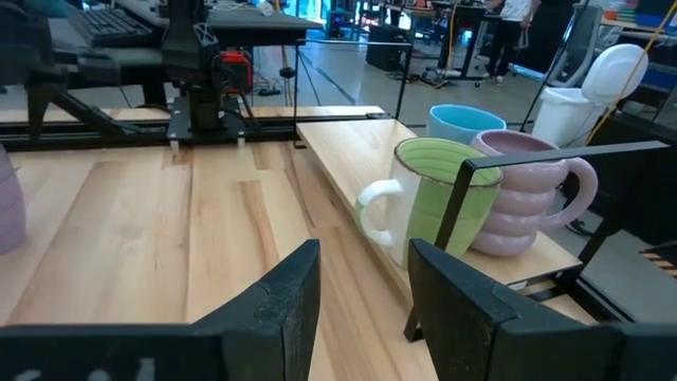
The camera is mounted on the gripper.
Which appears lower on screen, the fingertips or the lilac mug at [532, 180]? the fingertips
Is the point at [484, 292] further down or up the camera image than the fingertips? down
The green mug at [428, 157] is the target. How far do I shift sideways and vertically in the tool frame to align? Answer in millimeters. right: 71 millimeters / down: 22 millimeters
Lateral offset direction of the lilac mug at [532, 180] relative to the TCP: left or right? right
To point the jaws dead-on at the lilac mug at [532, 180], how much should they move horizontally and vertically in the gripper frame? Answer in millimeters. right: 156 millimeters / down: 37 millimeters
